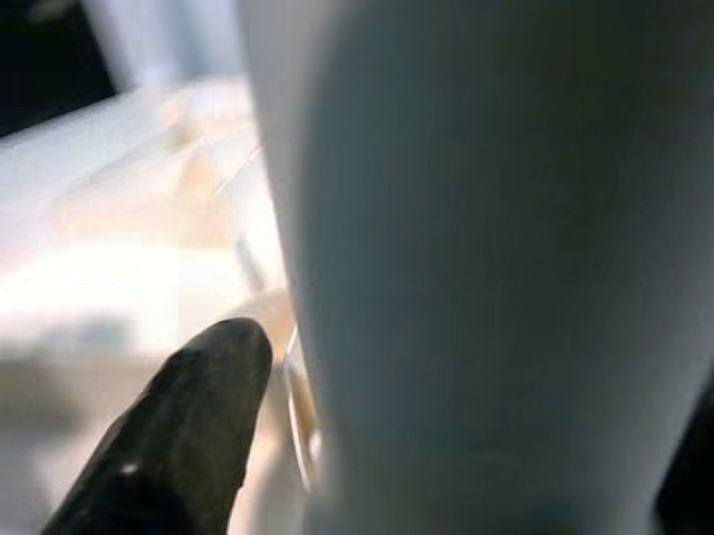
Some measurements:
pixel [170, 311] further than 0.35 meters from cam
Return a boolean.
Answer:
False
pixel [158, 382] further than 0.12 meters from cam
Return a boolean.
Answer:
False
pixel [258, 339] further than 0.04 meters from cam
Return a boolean.
Answer:
True
pixel [193, 450] further than 0.04 meters from cam
Return a boolean.
Answer:
True
pixel [224, 440] further than 0.03 meters from cam
Return a boolean.
Answer:
True
pixel [200, 388] further than 0.05 meters from cam
Return a boolean.
Answer:
True
